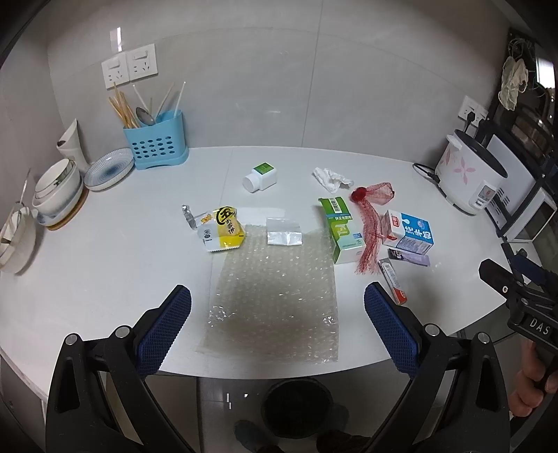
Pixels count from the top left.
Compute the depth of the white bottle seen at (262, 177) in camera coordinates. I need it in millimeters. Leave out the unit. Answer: 433
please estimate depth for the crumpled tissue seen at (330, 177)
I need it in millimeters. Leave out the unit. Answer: 487
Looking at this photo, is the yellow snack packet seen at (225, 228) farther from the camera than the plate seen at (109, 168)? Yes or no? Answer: no
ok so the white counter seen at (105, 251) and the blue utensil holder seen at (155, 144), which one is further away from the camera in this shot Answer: blue utensil holder
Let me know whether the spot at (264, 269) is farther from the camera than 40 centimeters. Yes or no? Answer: no
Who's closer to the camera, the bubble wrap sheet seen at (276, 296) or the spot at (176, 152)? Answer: bubble wrap sheet seen at (276, 296)
